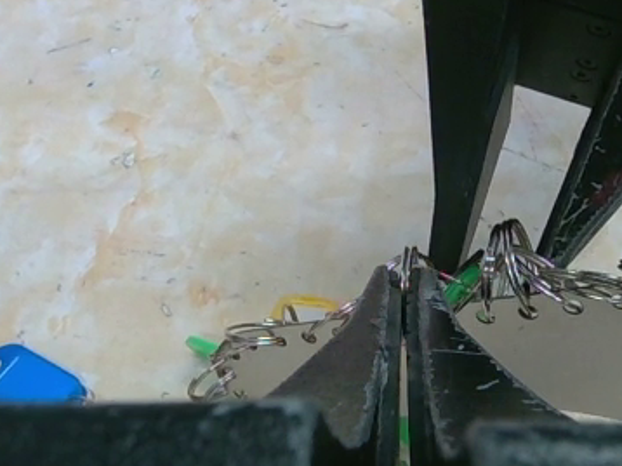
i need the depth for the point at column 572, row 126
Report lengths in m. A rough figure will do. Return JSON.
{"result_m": 0.29}
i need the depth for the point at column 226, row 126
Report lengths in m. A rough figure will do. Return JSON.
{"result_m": 0.33}
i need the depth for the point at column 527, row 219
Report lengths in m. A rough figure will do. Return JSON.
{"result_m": 0.26}
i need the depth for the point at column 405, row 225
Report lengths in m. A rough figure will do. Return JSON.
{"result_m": 0.28}
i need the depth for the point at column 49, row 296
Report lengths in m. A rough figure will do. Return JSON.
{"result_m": 0.29}
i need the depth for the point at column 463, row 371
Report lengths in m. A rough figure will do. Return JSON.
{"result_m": 0.09}
